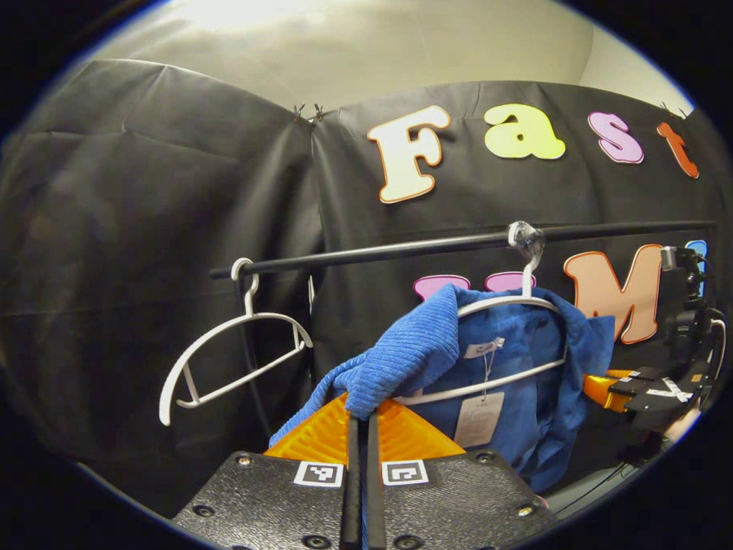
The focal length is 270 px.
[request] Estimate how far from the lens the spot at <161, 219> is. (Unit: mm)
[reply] ~400 mm
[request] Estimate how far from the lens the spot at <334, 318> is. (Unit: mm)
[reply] ~824 mm
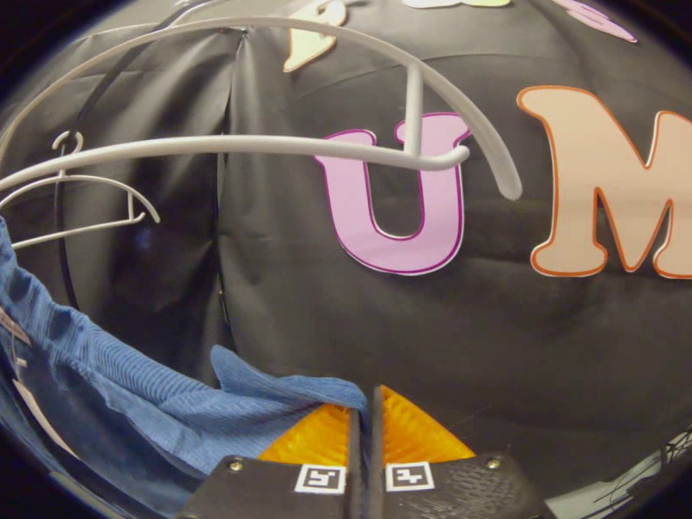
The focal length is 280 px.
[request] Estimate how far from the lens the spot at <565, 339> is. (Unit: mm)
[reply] ~292 mm
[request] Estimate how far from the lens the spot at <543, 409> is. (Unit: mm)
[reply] ~313 mm
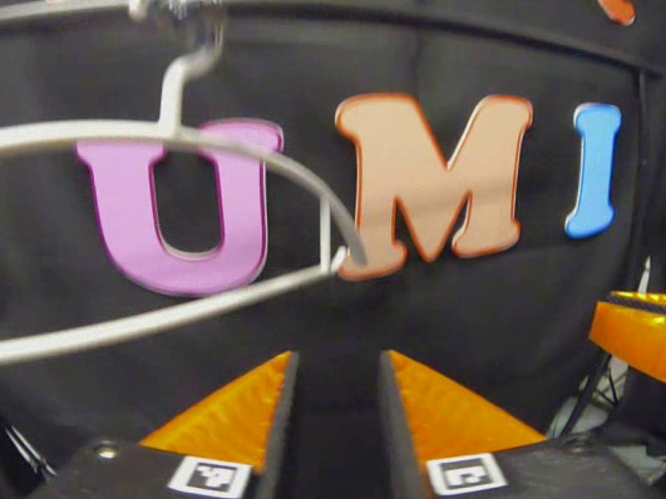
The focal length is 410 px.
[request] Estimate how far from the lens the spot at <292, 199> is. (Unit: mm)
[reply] ~590 mm
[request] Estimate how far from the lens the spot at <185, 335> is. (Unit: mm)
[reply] ~596 mm
